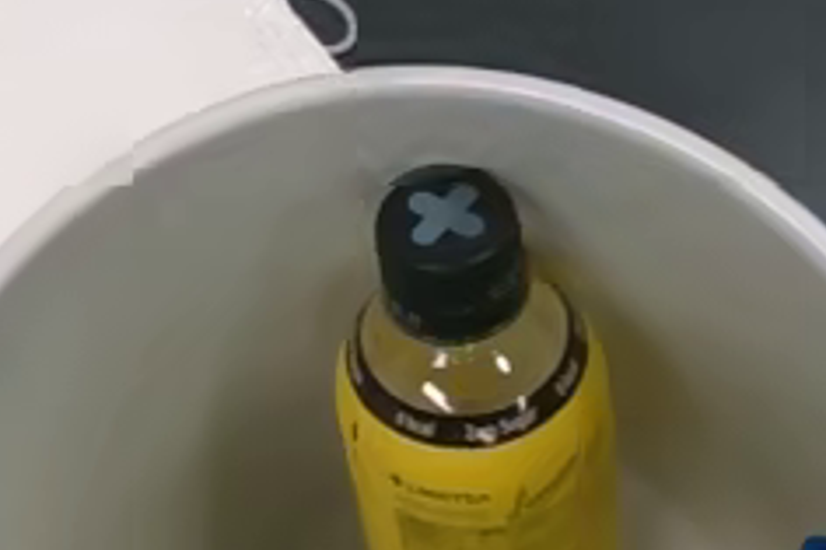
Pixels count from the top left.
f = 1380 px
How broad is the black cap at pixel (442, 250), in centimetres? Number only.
2.9
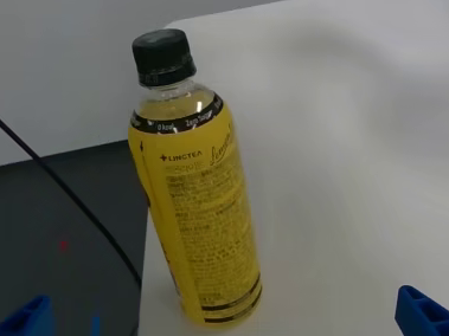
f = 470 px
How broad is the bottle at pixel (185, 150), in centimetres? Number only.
5.9
